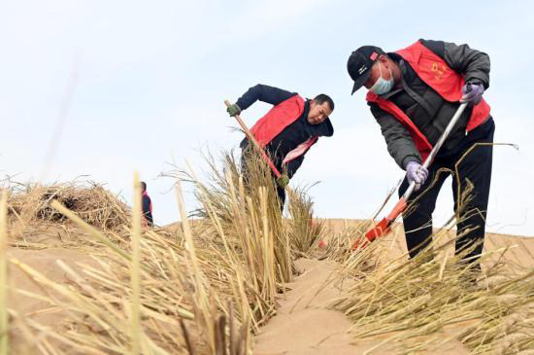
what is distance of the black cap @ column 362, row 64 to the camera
447.3cm
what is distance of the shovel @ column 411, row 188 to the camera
430.5cm
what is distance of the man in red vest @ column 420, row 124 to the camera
451.7cm
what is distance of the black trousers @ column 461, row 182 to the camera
440.1cm
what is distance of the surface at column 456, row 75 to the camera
461.2cm
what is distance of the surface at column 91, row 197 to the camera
565.1cm
